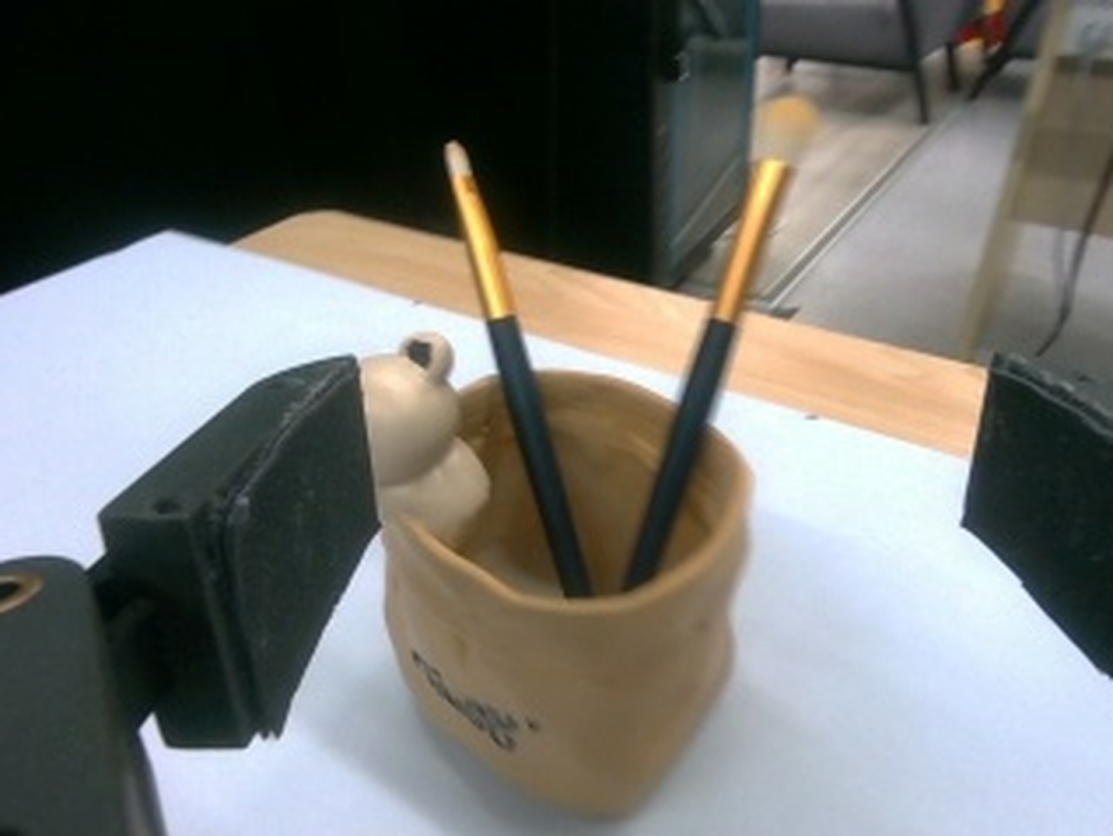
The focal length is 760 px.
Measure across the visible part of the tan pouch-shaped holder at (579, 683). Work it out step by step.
Physical span ≈ 9.0 cm
Edges: (474, 752), (670, 404)
Span in pixels = √((670 − 474)² + (752 − 404)²) = 399 px
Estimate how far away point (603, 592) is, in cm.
20.8
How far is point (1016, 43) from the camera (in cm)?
320.2
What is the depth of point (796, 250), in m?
2.064
